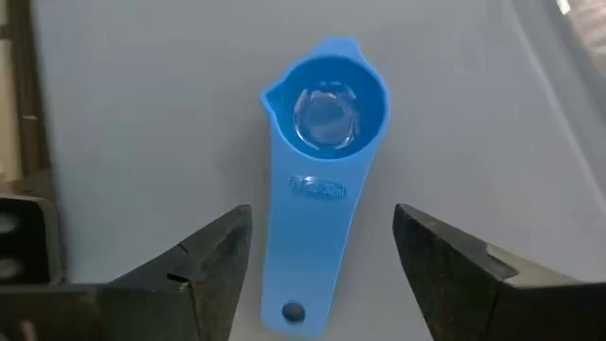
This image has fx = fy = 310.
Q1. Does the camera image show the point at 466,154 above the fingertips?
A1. yes

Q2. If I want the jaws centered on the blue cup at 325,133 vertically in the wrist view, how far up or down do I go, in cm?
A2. up 2.4 cm

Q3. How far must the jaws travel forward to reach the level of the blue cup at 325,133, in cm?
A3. 3.8 cm

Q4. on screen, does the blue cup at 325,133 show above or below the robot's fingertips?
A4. above

